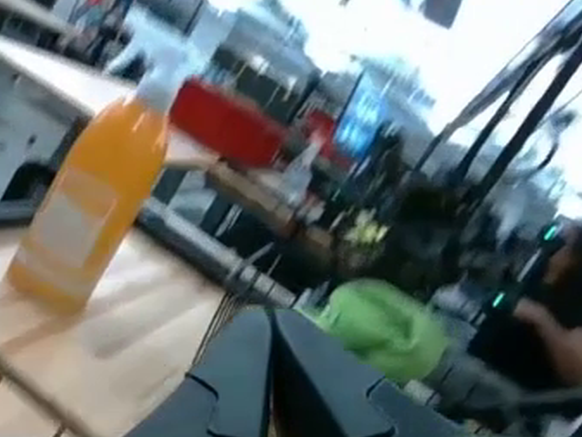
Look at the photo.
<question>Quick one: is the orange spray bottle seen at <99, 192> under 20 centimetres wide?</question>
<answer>yep</answer>
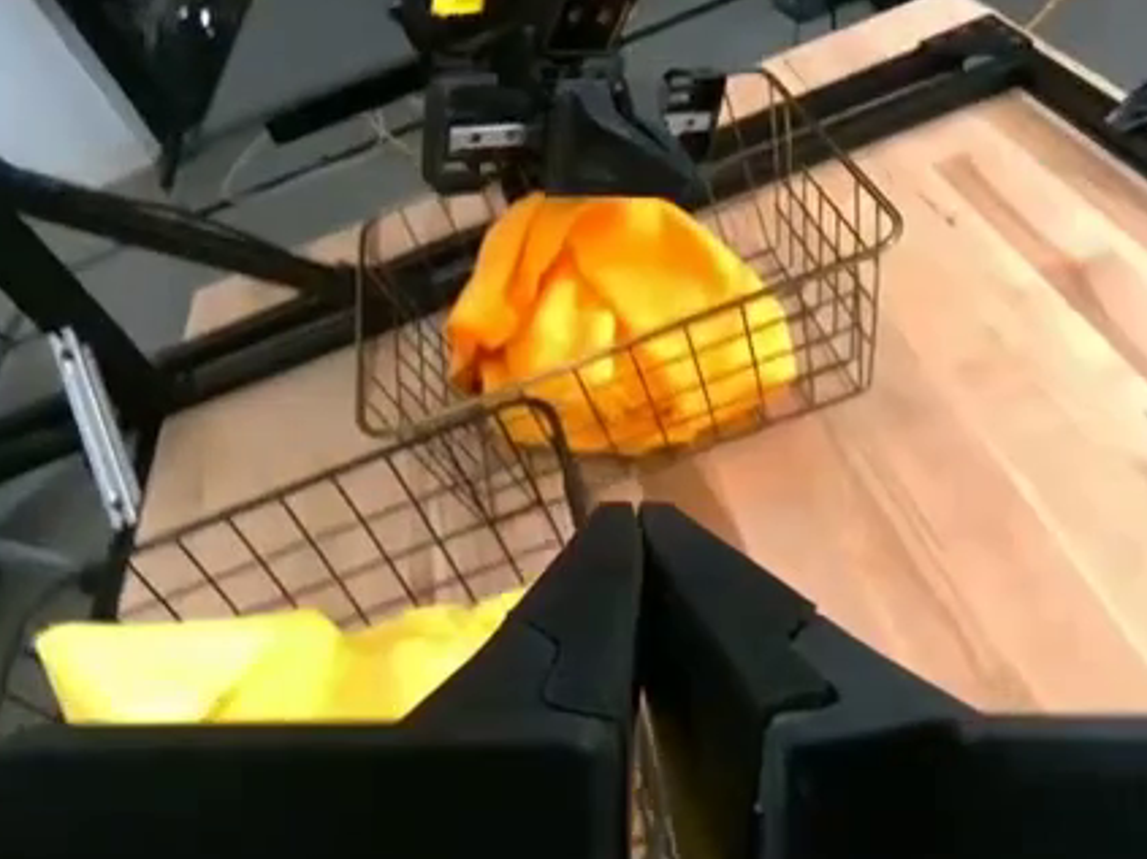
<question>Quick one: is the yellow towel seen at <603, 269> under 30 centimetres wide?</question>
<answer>yep</answer>
